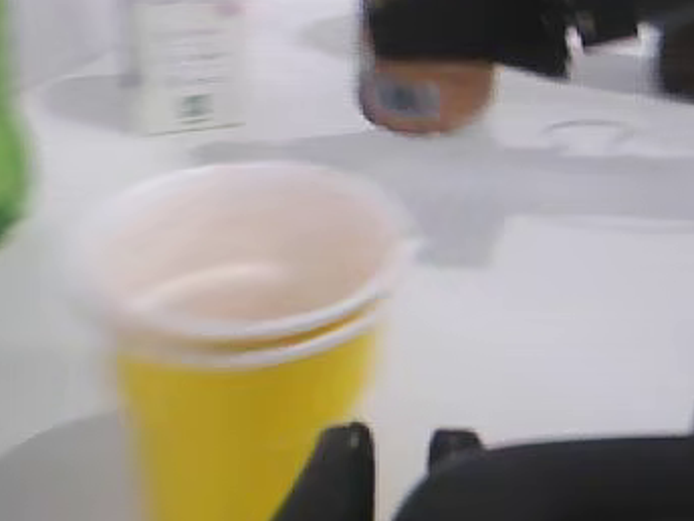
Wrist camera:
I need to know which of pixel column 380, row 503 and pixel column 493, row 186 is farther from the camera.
pixel column 493, row 186
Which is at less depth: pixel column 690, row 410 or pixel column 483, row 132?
pixel column 690, row 410
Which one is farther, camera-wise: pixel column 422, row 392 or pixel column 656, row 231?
pixel column 656, row 231
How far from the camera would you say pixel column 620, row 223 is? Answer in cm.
40.0
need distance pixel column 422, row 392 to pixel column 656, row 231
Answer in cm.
14.4
